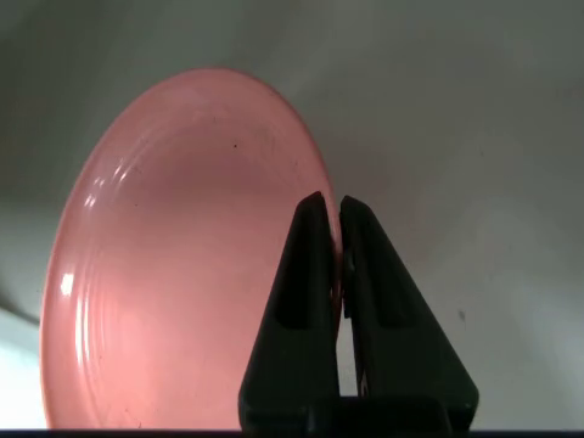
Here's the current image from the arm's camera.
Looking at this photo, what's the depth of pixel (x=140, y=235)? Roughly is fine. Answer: 188 millimetres
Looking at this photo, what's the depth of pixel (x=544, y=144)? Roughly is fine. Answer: 221 millimetres
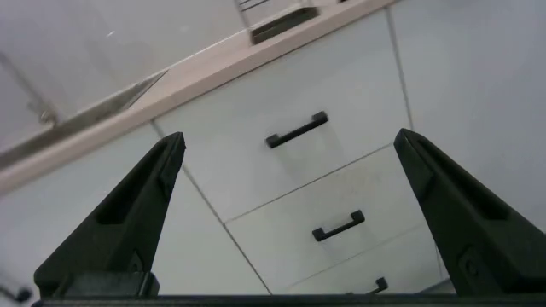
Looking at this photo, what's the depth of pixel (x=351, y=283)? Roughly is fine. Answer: 574 millimetres
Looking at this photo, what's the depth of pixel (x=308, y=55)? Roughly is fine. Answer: 365 millimetres
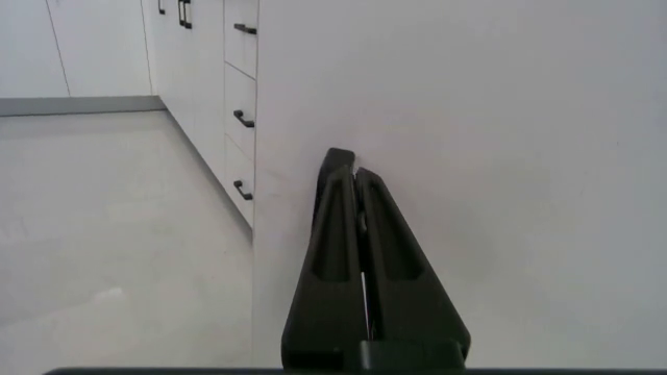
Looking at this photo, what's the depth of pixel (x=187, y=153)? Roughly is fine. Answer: 1551 millimetres
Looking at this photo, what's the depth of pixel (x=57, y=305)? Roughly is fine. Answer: 815 millimetres
